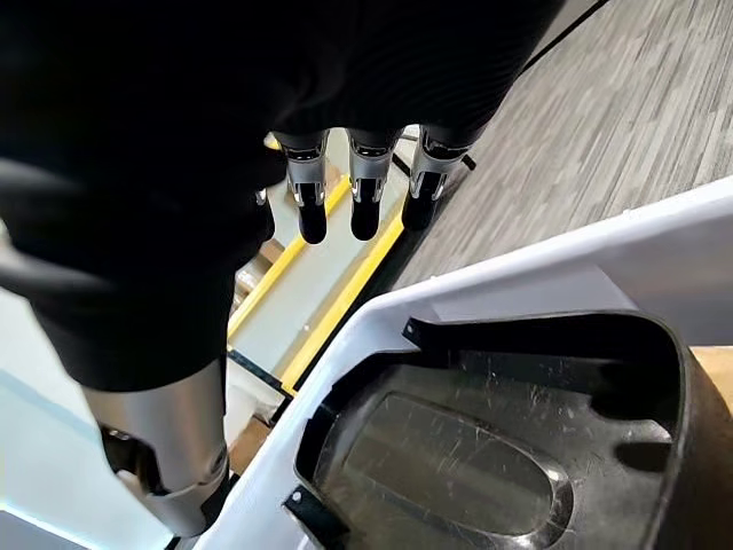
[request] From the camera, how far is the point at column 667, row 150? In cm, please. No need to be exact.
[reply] 70 centimetres
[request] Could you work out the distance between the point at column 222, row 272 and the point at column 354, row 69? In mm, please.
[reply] 42 millimetres
